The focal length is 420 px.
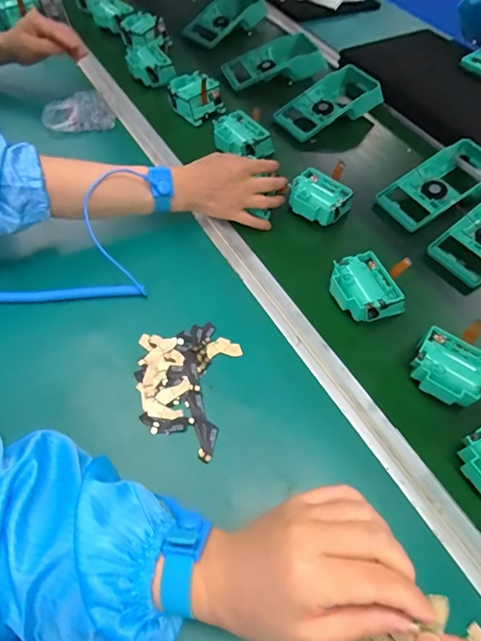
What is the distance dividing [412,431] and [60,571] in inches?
13.19

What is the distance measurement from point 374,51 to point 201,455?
0.937m

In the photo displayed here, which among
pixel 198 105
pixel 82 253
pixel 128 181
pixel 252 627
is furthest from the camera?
pixel 198 105

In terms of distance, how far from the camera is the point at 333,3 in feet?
3.297

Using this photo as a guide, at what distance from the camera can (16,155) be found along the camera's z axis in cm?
42.4

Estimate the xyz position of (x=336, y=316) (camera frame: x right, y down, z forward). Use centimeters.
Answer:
(11.2, -0.5, 48.9)

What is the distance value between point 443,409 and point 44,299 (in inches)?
17.88

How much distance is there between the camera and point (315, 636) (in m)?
0.244

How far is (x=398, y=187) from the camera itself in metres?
0.619

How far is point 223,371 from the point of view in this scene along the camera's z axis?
1.441 ft

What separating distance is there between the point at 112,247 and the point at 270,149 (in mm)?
294

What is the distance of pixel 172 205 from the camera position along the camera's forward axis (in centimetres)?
51.5

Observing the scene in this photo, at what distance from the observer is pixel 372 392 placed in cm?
44.8

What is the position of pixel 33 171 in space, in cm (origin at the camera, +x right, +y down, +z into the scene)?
(-21.2, -15.3, 42.7)

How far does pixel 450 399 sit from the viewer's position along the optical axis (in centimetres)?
41.8

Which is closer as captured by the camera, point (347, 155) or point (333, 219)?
point (333, 219)

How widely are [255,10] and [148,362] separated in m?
0.850

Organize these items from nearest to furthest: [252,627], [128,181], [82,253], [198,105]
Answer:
1. [252,627]
2. [128,181]
3. [82,253]
4. [198,105]

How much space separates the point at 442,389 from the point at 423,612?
0.756ft

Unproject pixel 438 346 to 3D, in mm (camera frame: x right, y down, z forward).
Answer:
(210, 27, 441)

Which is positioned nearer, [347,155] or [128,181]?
[128,181]

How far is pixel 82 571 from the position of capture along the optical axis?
0.265 metres

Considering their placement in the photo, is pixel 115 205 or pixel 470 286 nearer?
pixel 115 205
